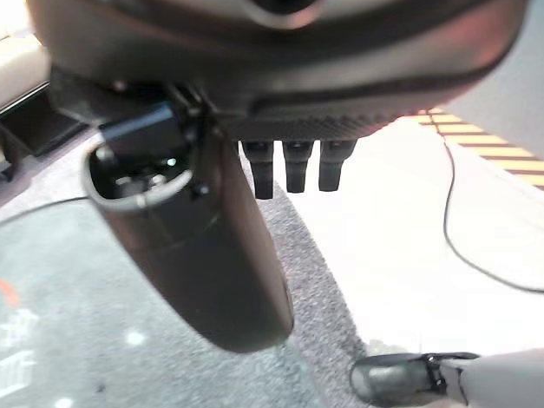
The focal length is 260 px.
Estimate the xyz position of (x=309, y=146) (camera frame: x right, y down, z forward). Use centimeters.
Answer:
(1.8, -2.7, 12.5)

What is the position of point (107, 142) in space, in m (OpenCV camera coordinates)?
(-0.033, -0.012, 0.053)

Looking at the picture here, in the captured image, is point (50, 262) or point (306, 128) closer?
point (306, 128)

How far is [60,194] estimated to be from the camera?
2.936 ft

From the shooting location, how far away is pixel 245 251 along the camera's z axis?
0.063 metres

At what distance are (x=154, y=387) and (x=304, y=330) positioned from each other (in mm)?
285

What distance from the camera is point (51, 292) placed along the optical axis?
0.640 meters

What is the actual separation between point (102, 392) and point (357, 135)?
63.3 centimetres

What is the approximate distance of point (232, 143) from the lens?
0.070 metres

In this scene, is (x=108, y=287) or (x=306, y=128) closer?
(x=306, y=128)

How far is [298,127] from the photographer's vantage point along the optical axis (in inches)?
2.60

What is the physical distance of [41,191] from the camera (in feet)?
3.037

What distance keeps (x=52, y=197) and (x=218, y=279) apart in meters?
1.115

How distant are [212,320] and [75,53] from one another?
0.064 metres

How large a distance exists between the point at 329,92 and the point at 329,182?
0.313 feet

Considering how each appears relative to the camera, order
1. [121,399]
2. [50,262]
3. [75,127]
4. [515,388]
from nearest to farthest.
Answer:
[515,388] < [121,399] < [50,262] < [75,127]

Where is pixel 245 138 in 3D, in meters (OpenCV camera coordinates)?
(-0.007, -0.018, 0.072)

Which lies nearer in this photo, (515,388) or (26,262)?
(515,388)

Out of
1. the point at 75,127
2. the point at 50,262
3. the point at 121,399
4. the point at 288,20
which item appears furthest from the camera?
the point at 75,127

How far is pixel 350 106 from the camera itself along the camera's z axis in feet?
0.186

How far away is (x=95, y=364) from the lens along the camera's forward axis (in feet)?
1.642

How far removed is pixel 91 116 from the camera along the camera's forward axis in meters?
0.052

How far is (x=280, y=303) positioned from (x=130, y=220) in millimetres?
48
